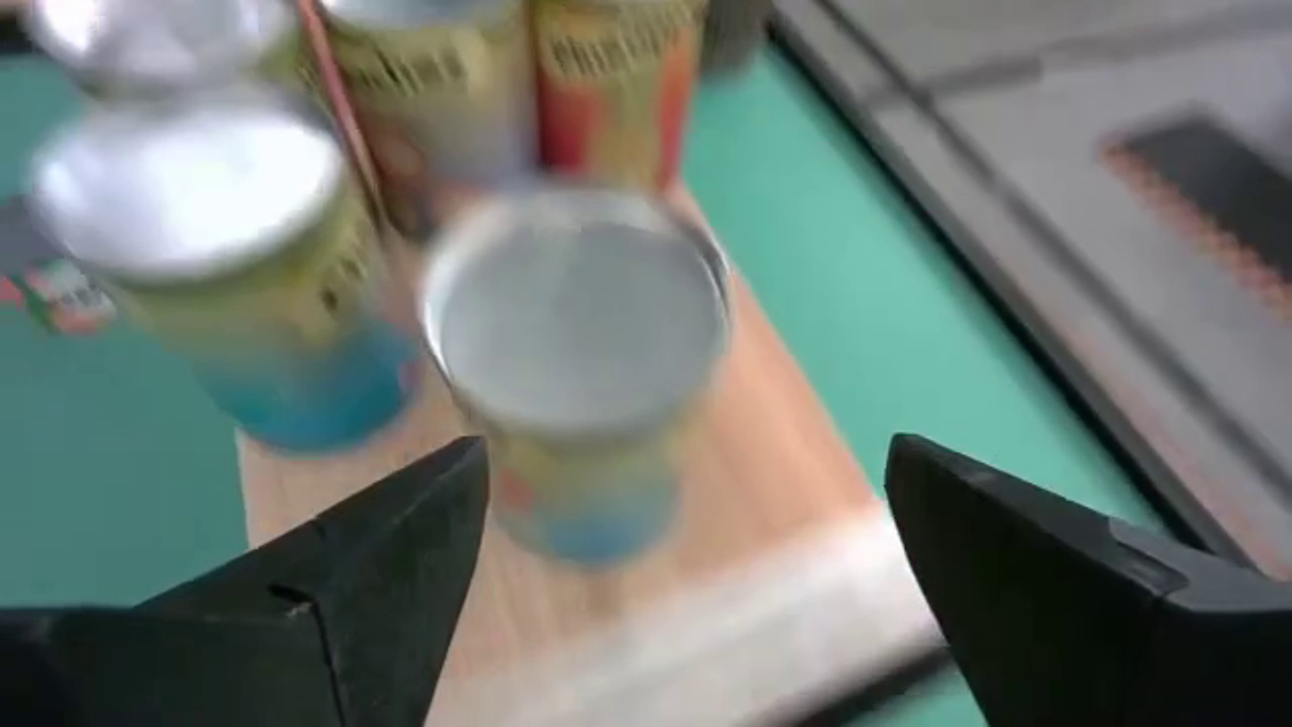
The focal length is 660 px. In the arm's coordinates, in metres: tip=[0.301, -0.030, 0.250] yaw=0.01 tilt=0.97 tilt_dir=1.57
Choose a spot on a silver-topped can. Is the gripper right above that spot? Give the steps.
Silver-topped can: pixel (198, 202)
Where the gripper would land: (670, 629)
Error right in the picture: about -0.113 m
Error up in the picture: about 0.067 m
Picture right, in the arm's axes = (cos(yaw), sin(yaw)) = (cos(0.01), sin(0.01)) = (1.000, 0.010)
Picture up, in the arm's axes = (-sin(yaw), cos(yaw)) = (-0.010, 1.000)
Move = error right * picture right + error up * picture up = -0.113 * (1.000, 0.010) + 0.067 * (-0.010, 1.000) = (-0.114, 0.066) m
Target = tip + move = (0.301, -0.030) + (-0.114, 0.066) = (0.187, 0.036) m
Length of the move = sqrt((-0.114)^2 + 0.066^2) = 0.132 m
Lined up (within 0.02 m)? 0.132 >= 0.02, so no
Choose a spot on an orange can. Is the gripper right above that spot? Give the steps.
Orange can: pixel (616, 47)
Where the gripper would land: (670, 629)
Error right in the picture: about -0.019 m
Error up in the picture: about 0.162 m
Picture right, in the arm's axes = (cos(yaw), sin(yaw)) = (cos(0.01), sin(0.01)) = (1.000, 0.010)
Picture up, in the arm's axes = (-sin(yaw), cos(yaw)) = (-0.010, 1.000)
Move = error right * picture right + error up * picture up = -0.019 * (1.000, 0.010) + 0.162 * (-0.010, 1.000) = (-0.021, 0.162) m
Target = tip + move = (0.301, -0.030) + (-0.021, 0.162) = (0.280, 0.132) m
Length of the move = sqrt((-0.021)^2 + 0.162^2) = 0.163 m
Lined up (within 0.02 m)? 0.163 >= 0.02, so no
